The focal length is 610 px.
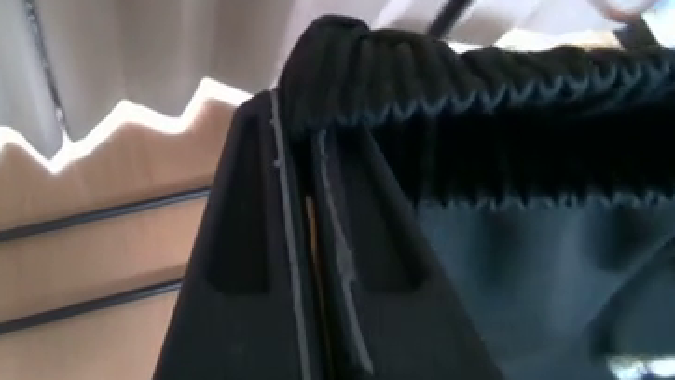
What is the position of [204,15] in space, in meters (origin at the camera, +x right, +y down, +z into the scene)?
(-0.203, -0.265, 0.888)

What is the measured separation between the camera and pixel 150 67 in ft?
3.19

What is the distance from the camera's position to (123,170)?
3.777ft

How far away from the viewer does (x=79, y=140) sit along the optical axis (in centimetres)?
114.2

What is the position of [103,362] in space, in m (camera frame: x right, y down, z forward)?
(-0.402, 0.298, 1.018)

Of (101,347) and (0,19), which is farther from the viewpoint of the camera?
(101,347)

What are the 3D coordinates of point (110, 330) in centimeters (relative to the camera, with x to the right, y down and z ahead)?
(-39.8, 24.9, 104.1)

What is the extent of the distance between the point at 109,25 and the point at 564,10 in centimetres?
85.9

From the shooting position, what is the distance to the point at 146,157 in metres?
1.17

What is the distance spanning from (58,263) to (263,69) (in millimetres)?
517

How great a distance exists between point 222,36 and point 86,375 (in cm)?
61.7

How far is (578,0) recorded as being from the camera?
1.21 meters

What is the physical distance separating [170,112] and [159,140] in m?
0.07

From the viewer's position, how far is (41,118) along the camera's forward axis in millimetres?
987

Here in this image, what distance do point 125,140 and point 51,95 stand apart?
23.6 centimetres

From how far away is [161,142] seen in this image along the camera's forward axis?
1191mm

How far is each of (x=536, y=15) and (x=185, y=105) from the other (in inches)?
27.35

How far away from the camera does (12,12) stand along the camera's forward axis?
747mm

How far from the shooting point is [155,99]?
1079 mm
